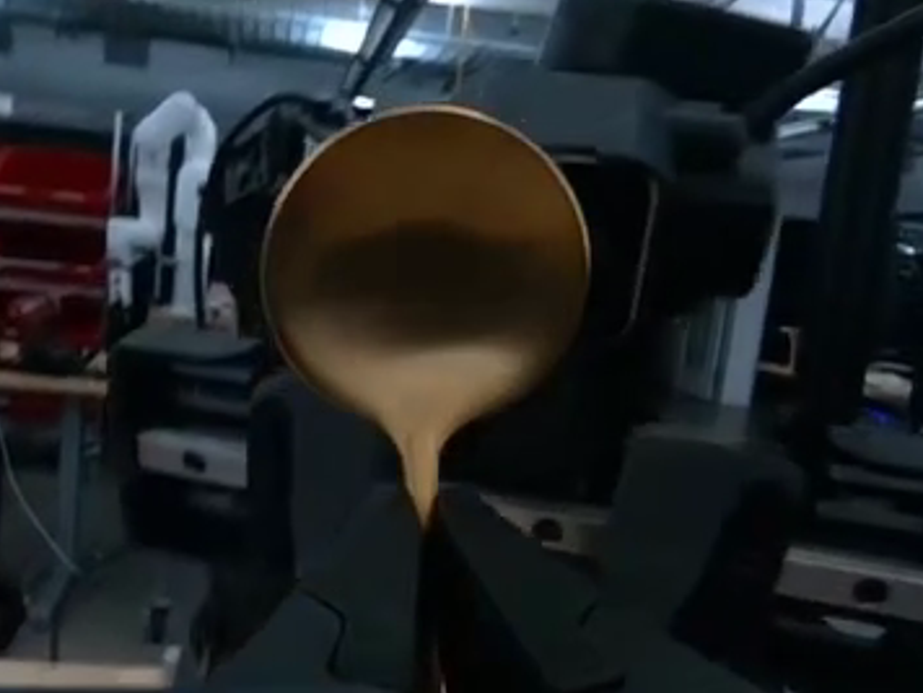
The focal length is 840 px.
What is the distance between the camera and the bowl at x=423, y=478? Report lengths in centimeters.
That's 10 centimeters.
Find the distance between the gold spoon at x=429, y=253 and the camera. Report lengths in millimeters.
Close to 114 millimeters.
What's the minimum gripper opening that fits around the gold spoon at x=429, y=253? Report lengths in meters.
About 0.04 meters, judging by the image.
